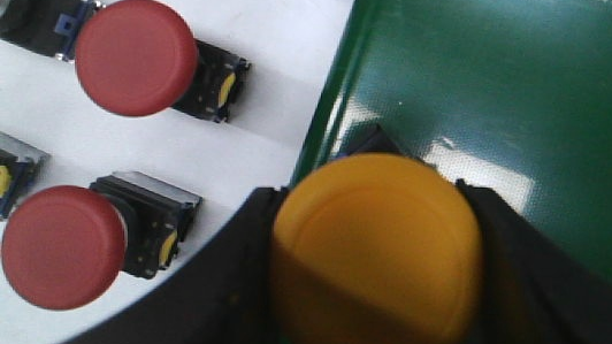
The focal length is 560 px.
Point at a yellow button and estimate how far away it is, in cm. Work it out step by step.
Location: (376, 250)
Edges: (270, 270), (481, 270)
Span in the image = 481 - 270 = 211 px
Actual span ≈ 3.8 cm
Depth = focal length * actual span / span in the image = 560 * 3.8 / 211 = 10.1 cm
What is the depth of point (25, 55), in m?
0.255
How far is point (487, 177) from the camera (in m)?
0.178
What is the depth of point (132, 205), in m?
0.208
